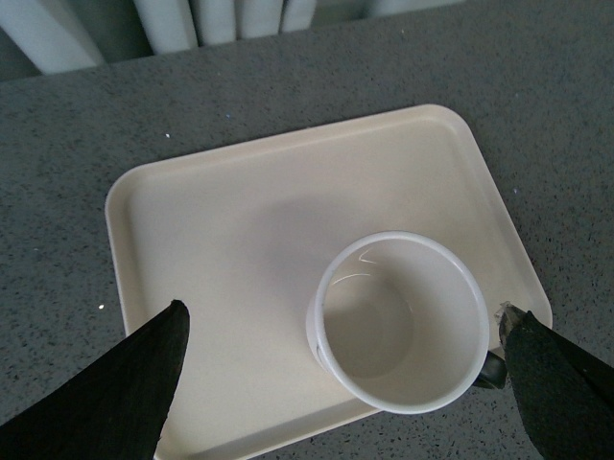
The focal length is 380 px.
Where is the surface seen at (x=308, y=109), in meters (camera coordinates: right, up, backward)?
(0.002, 0.110, -0.335)

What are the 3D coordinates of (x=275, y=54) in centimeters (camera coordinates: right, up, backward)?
(-2.8, 16.8, -35.2)

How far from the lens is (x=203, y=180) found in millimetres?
304

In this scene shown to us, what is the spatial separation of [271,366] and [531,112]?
0.329 metres

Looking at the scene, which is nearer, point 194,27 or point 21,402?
point 21,402

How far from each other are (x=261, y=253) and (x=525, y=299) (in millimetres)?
209

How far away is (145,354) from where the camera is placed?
7.8cm

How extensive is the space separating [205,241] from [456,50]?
0.306m

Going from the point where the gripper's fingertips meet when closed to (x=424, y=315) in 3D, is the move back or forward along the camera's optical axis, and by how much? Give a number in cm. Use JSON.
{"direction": "forward", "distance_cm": 16.0}

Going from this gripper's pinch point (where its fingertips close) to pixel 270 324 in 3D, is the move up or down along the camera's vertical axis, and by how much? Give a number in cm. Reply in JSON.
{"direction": "down", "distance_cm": 4.2}

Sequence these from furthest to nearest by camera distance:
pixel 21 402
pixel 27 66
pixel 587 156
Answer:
pixel 587 156, pixel 27 66, pixel 21 402

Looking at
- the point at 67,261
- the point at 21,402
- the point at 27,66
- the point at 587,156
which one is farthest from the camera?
the point at 587,156

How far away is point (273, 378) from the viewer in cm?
26.2

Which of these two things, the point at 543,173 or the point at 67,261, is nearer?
the point at 67,261

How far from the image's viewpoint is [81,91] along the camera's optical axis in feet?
1.050

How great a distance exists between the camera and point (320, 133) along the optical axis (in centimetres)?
32.2

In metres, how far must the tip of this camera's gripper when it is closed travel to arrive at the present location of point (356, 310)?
0.184

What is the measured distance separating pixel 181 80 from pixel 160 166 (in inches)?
3.55

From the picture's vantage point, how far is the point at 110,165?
0.301 metres

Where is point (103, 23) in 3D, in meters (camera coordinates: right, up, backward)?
(-0.169, 0.177, -0.316)

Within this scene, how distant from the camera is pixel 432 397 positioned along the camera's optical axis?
7.58 inches

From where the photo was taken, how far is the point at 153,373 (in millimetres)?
81

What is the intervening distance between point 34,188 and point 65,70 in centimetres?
11.3

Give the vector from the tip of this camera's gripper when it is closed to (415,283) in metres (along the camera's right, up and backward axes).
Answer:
(0.065, -0.011, -0.155)

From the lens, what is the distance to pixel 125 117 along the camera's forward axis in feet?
1.036

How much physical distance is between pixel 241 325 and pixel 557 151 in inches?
12.57

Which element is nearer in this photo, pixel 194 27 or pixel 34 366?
pixel 34 366
